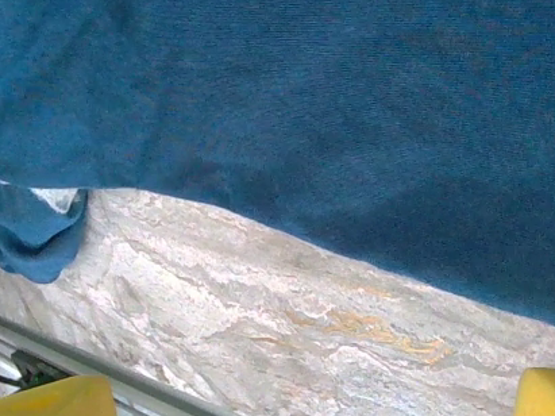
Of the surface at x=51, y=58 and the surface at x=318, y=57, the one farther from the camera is the surface at x=51, y=58.
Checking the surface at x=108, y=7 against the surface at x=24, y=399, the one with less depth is the surface at x=24, y=399.
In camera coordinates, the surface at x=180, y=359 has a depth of 0.330 metres.
